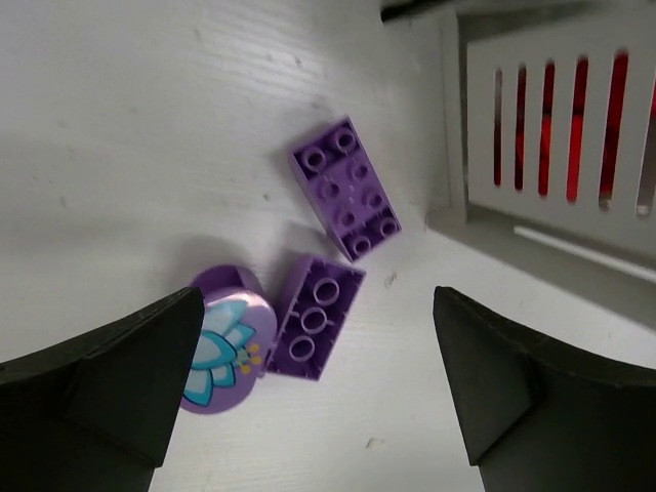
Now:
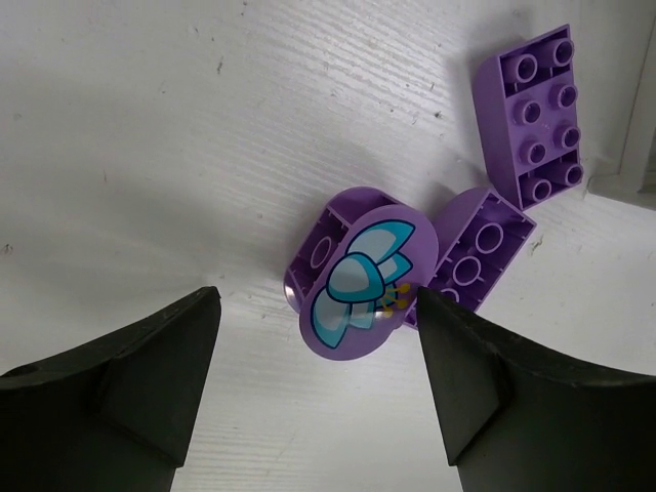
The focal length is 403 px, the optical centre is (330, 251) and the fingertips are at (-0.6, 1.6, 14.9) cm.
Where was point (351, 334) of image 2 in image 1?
[217, 392]
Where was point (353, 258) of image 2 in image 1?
[202, 335]
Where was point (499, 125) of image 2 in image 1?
[314, 201]
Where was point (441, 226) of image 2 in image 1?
[286, 287]
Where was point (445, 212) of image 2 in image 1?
[291, 273]
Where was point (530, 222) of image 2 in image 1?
[358, 273]
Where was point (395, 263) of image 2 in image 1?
[239, 332]
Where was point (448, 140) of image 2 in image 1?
[283, 214]
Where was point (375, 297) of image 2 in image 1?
[230, 360]
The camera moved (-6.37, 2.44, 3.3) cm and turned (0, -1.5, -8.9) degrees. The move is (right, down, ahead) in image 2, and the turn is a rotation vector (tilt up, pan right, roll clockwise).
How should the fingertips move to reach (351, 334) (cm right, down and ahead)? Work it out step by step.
Same point in image 1: (217, 392)
Lens distortion: small
With the camera's turn undone = (217, 392) rotated by (0, 1.5, 8.9) degrees = (208, 373)
Disparity in x = 208 - 351 = -143 px
Pixels from centre = 208 - 330 = -122 px
Depth = (focal length × move right - pixels from centre × move ahead) / disparity = (403 × (-6.37) - (-122) × 3.3) / (-143) = (-2567.11 - (-402.6)) / (-143) = -2164.51 / (-143) = 15.1 cm
Right of the camera = (x - centre x) × depth / focal length = (351 - 330) × 15.1 / 403 = 0.8 cm
Down from the camera = (y - centre y) × depth / focal length = (334 - 251) × 15.1 / 403 = 3.1 cm
Offset = (right, down, depth) - fingertips = (0.8, 3.1, 15.1) - (-0.6, 1.6, 14.9) = (1.4, 1.5, 0.2) cm
Is that point where the fingertips would close? maybe
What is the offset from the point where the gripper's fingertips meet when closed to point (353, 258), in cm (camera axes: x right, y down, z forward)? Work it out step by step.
Same point in image 1: (202, 335)
Lens distortion: small
With the camera's turn undone = (202, 335) rotated by (0, 1.5, 8.9) degrees = (202, 314)
Disparity in x = 202 - 353 = -151 px
Pixels from centre = 202 - 330 = -128 px
Depth = (focal length × move right - pixels from centre × move ahead) / disparity = (403 × (-6.37) - (-128) × 3.3) / (-151) = (-2567.11 - (-422.4)) / (-151) = -2144.71 / (-151) = 14.2 cm
Right of the camera = (x - centre x) × depth / focal length = (353 - 330) × 14.2 / 403 = 0.8 cm
Down from the camera = (y - centre y) × depth / focal length = (258 - 251) × 14.2 / 403 = 0.2 cm
Offset = (right, down, depth) - fingertips = (0.8, 0.2, 14.2) - (-0.6, 1.6, 14.9) = (1.4, -1.4, -0.7) cm
Is that point where the fingertips would close? maybe
